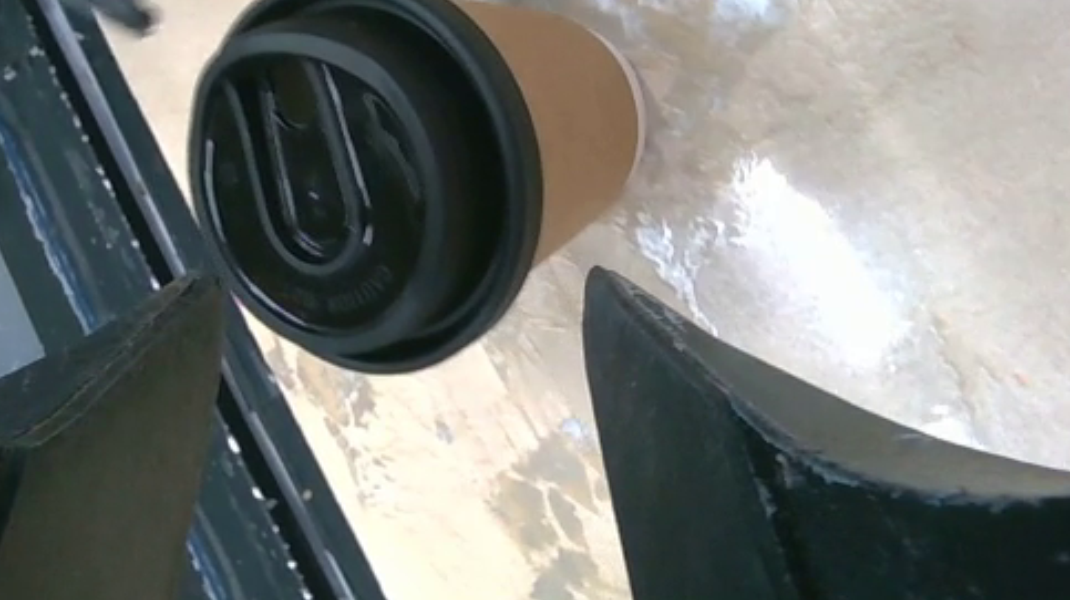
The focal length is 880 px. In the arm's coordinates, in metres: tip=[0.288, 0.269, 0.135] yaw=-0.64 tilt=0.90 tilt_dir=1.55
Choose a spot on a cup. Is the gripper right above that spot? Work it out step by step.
Cup: pixel (402, 142)
Where the gripper would land: (474, 258)
Offset right in the image ≈ -0.013 m
Offset up in the image ≈ 0.022 m
Image right, in the arm's axes = (cos(yaw), sin(yaw)) = (cos(-0.64), sin(-0.64)) = (0.802, -0.597)
Image up, in the arm's axes = (-sin(yaw), cos(yaw)) = (0.597, 0.802)
Move = offset right × image right + offset up × image up = -0.013 × (0.802, -0.597) + 0.022 × (0.597, 0.802) = (0.003, 0.025) m
Target = tip + move = (0.288, 0.269) + (0.003, 0.025) = (0.291, 0.294) m
Distance to move = √(0.003² + 0.025²) = 0.025 m
Lined up (within 0.02 m)? 0.025 ≥ 0.02, so no
